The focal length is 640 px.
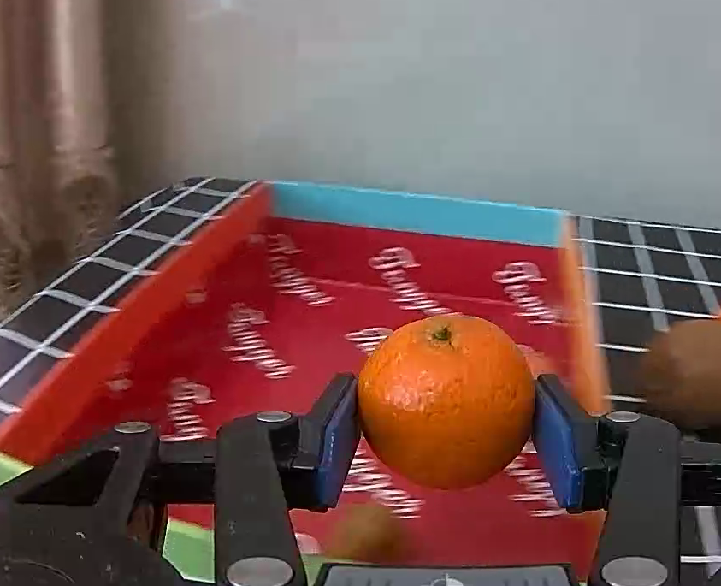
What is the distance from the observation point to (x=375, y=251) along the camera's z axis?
35.1cm

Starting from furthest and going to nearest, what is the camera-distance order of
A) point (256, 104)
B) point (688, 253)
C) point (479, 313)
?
point (256, 104), point (688, 253), point (479, 313)

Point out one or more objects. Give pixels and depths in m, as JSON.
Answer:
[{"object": "red box", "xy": [312, 304], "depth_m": 0.341}, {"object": "orange tangerine", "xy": [446, 399], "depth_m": 0.121}, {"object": "small brown fruit", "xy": [368, 531], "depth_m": 0.186}, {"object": "kiwi", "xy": [706, 373], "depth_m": 0.230}, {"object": "curtain", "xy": [4, 5], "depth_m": 0.439}]

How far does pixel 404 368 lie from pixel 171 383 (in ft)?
0.536

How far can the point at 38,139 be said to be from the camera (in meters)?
0.512

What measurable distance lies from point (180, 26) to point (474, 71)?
0.269 metres

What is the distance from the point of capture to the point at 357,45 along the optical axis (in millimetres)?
500

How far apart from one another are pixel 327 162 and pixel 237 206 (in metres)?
0.249

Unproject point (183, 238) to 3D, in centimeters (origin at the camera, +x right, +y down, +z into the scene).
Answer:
(-12.0, -3.5, 41.9)

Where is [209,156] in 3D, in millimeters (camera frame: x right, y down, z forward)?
(-143, -125, 577)

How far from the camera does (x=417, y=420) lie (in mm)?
121

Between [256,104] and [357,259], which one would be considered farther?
[256,104]

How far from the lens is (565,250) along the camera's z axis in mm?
295

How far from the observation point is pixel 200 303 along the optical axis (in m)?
0.284

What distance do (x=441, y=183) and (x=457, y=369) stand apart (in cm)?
42.5

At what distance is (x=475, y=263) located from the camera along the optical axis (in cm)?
34.0

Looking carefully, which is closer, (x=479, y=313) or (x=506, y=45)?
(x=479, y=313)

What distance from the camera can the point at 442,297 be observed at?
0.349 meters
